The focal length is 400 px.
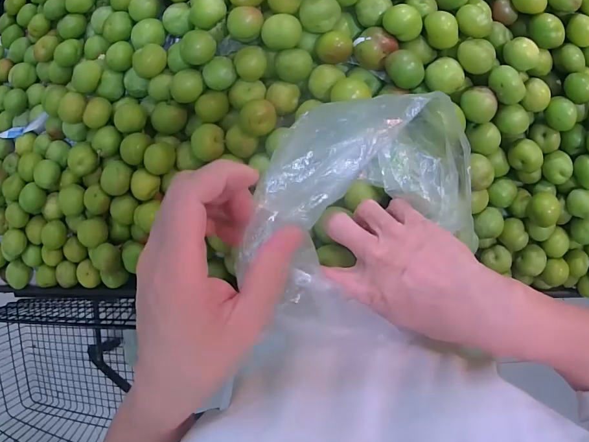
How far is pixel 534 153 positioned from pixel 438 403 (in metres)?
0.289

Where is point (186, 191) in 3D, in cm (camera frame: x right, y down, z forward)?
(-5.1, -1.5, 18.3)

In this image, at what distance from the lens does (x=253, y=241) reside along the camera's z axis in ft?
0.692

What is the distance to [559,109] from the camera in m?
0.335

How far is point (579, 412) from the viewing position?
0.254 m

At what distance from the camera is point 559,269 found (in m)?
0.409

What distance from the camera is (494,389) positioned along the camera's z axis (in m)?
0.222

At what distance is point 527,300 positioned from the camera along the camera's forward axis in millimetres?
240

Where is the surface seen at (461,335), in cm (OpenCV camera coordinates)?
(11.7, 7.8, 25.3)

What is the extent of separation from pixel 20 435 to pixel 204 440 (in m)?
1.028

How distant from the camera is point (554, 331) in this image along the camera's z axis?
23.3 centimetres

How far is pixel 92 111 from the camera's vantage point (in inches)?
15.93

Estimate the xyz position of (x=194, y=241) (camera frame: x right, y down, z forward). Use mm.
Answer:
(-47, 9, 184)

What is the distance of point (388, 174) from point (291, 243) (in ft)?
0.412

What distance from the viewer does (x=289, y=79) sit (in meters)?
0.386
